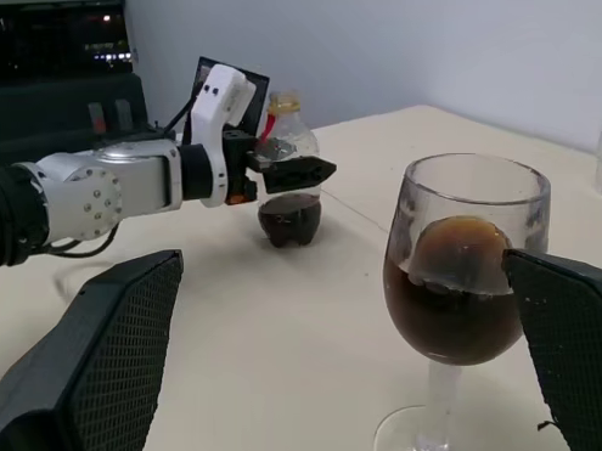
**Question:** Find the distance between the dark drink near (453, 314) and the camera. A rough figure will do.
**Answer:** 0.20 m

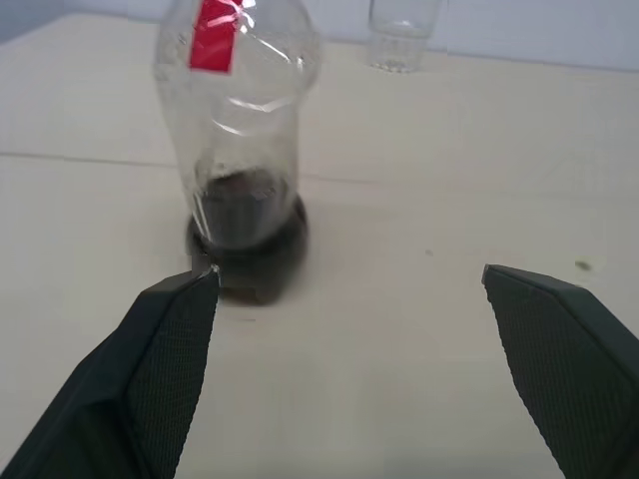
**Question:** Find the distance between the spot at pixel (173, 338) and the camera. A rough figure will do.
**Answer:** 0.07 m

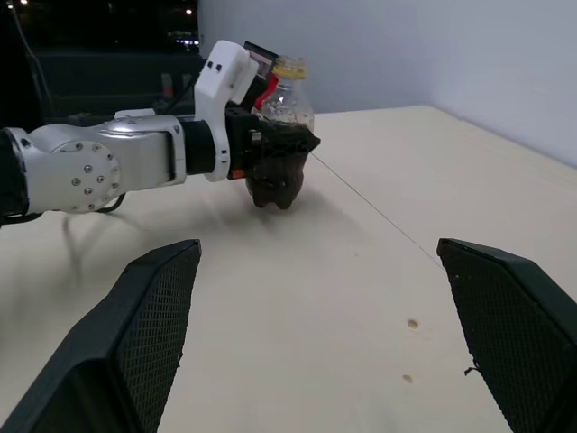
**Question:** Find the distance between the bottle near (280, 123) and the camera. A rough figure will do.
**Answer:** 0.34 m

